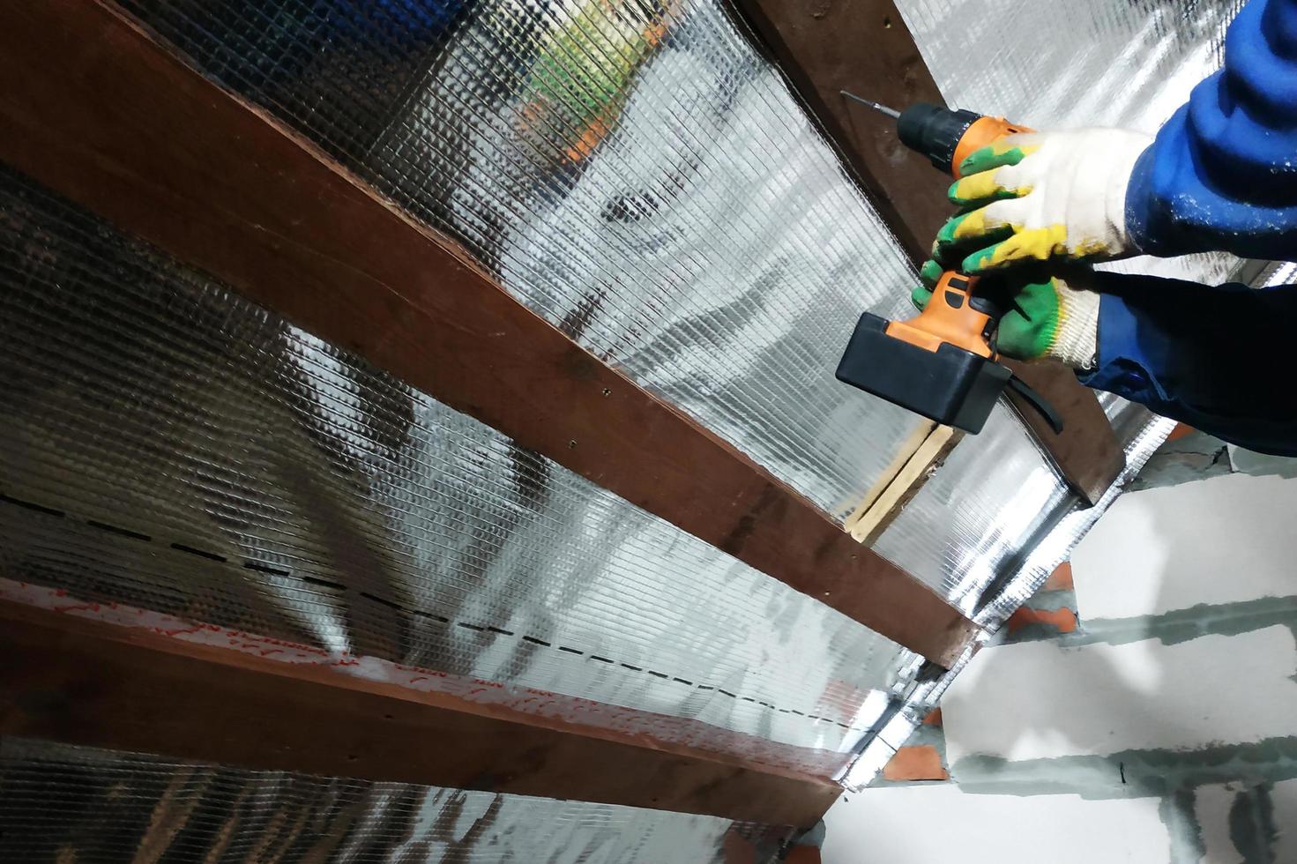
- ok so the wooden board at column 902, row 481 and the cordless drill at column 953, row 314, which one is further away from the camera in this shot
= wooden board
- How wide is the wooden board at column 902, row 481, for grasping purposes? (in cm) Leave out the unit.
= 3.2
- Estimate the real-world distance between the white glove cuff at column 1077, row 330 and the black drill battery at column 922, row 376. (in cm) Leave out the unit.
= 11.9
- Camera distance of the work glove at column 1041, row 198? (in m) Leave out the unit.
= 0.653
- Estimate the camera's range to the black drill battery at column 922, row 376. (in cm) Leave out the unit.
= 73.2
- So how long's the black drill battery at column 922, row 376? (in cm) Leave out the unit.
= 11.5
